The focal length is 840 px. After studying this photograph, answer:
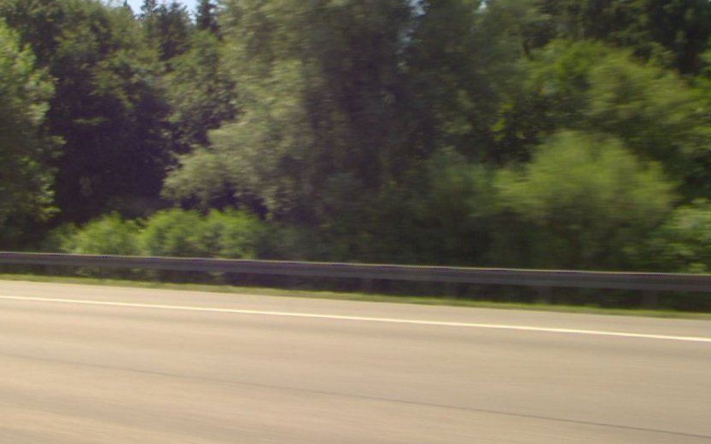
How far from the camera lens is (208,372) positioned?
7990 mm

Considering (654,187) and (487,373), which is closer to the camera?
(487,373)

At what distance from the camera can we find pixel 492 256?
78.9ft

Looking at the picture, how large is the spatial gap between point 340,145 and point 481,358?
1846 cm

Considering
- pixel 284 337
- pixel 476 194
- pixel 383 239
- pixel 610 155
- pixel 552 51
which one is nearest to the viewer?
pixel 284 337

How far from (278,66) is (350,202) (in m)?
4.93

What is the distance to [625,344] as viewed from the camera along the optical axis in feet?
36.2

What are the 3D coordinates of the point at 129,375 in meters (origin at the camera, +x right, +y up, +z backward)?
(-2.17, -1.42, -7.80)

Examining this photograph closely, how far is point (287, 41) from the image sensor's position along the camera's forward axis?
30109 millimetres

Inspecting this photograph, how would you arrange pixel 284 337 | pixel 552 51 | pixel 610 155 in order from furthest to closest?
pixel 552 51, pixel 610 155, pixel 284 337

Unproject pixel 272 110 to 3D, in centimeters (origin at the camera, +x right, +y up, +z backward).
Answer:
(-277, 354, -2752)

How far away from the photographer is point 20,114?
3445 centimetres

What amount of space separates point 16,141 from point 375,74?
573 inches

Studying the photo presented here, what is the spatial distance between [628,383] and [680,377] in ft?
2.67

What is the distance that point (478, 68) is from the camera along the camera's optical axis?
95.9ft

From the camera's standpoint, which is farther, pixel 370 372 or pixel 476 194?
pixel 476 194

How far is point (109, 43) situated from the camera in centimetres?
5010

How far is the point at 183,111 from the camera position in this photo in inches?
1867

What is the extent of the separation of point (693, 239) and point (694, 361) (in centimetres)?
1357

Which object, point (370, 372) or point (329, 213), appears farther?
point (329, 213)

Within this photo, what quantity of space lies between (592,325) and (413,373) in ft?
21.4

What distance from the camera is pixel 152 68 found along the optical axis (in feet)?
162

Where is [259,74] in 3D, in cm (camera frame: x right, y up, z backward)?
(-367, 542, -3167)
